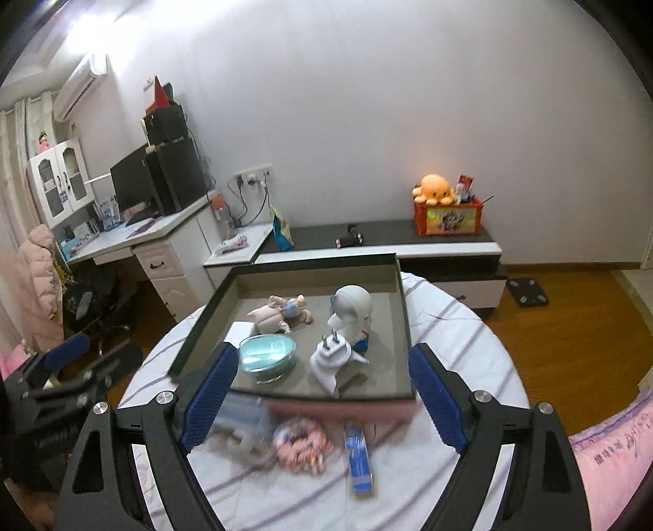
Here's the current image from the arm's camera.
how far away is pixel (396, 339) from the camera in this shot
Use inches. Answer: 11.9
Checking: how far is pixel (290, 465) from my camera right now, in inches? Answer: 7.5
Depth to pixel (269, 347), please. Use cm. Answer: 28.8
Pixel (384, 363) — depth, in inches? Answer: 11.0
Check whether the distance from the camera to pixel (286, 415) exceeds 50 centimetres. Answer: nope
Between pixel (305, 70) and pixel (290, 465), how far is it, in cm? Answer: 137.2
